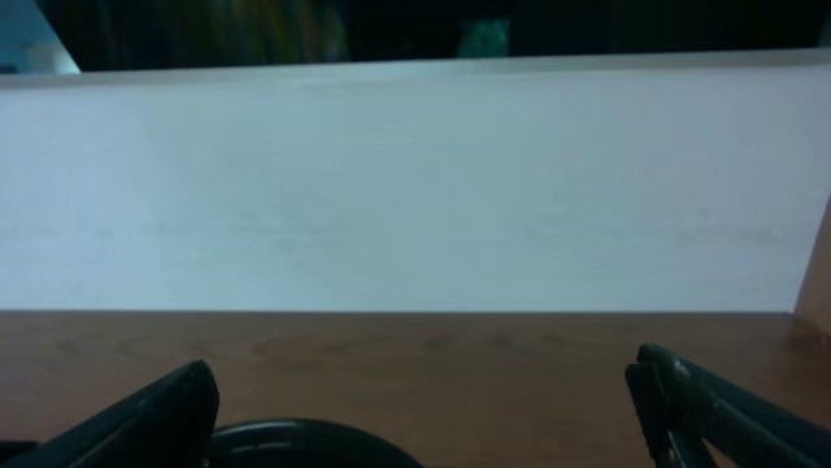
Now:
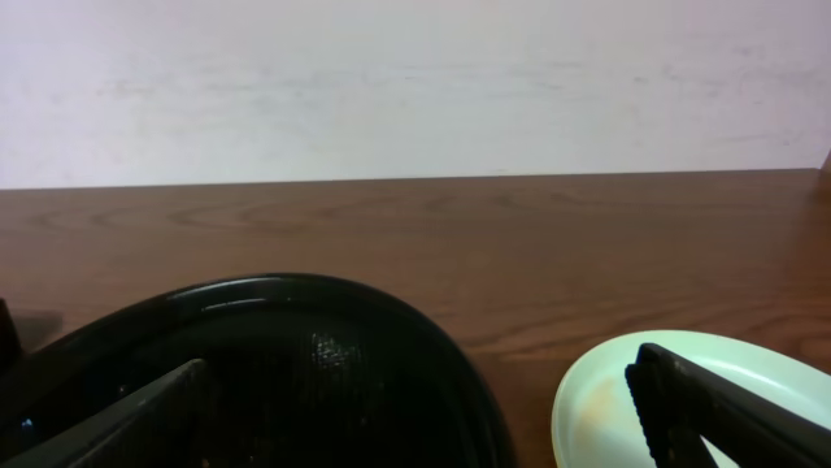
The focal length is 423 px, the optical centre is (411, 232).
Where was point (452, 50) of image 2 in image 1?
[453, 204]
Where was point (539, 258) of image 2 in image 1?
[534, 404]
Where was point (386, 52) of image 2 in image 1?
[396, 205]
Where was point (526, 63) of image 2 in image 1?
[518, 216]
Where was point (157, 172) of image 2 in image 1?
[180, 299]
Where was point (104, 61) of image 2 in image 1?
[151, 205]
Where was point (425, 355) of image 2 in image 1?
out of view
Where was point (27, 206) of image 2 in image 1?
[56, 329]
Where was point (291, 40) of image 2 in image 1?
[315, 194]
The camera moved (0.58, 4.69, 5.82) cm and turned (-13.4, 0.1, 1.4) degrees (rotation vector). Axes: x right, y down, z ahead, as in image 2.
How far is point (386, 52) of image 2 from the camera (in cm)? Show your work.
Same point in image 1: (396, 205)
Lens distortion: small
Without the rotation = (396, 205) rotated by (13.4, -0.1, -1.4) degrees = (393, 103)
Shift in y = 103 - 52 = 51 px
Pixels from centre = 103 - 232 = -129 px
Depth = (focal length · move down - pixels from centre · move ahead) / shift = (423 · 4.69 - (-129) · 5.82) / 51 = (1983.87 - (-750.78)) / 51 = 2734.65 / 51 = 53.6 cm
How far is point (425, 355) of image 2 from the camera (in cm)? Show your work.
Same point in image 1: out of view, so can't triangulate
Estimated depth ≈ 31.1 cm
